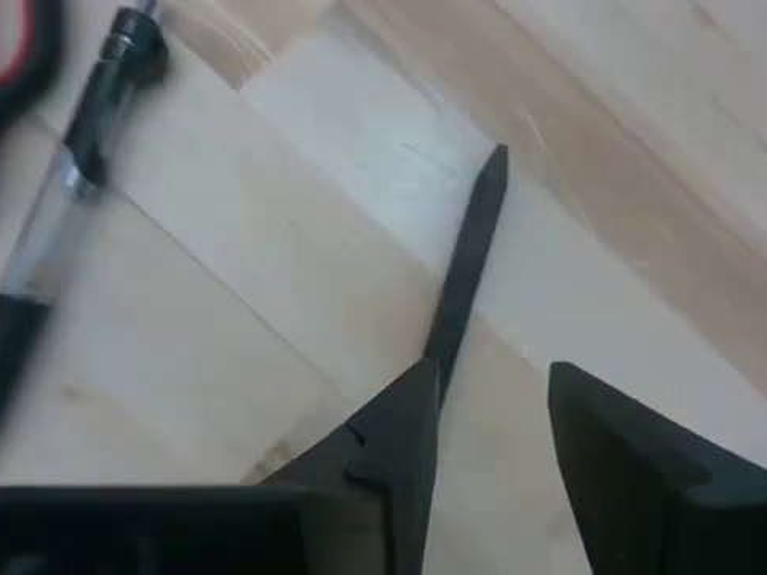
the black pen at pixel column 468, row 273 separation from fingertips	5 centimeters.
